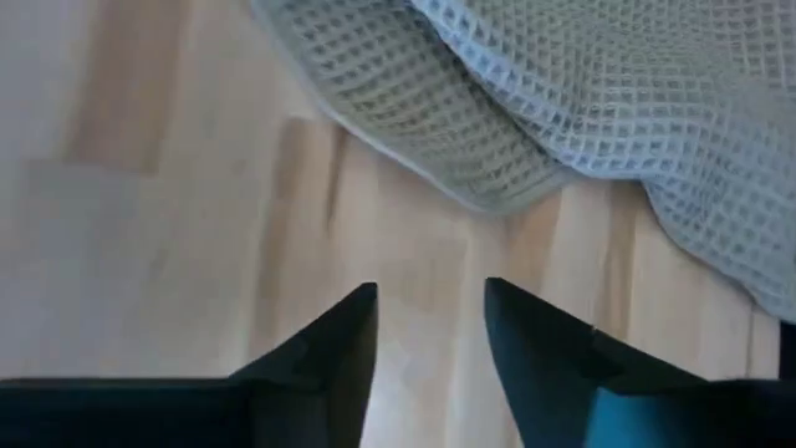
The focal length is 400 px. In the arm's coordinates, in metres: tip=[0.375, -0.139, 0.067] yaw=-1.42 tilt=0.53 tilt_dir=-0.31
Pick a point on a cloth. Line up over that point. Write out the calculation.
Cloth: pixel (515, 95)
Where the gripper would land: (384, 290)
Error right in the picture: about 0.051 m
Error up in the picture: about 0.083 m
Picture right, in the arm's axes = (cos(yaw), sin(yaw)) = (cos(-1.42), sin(-1.42)) = (0.150, -0.989)
Picture up, in the arm's axes = (-sin(yaw), cos(yaw)) = (0.989, 0.150)
Move = error right * picture right + error up * picture up = 0.051 * (0.150, -0.989) + 0.083 * (0.989, 0.150) = (0.090, -0.038) m
New position = tip + move = (0.375, -0.139) + (0.090, -0.038) = (0.465, -0.177) m
Length of the move = sqrt(0.090^2 + (-0.038)^2) = 0.098 m
Lined up already (within 0.02 m)? 0.098 >= 0.02, so no
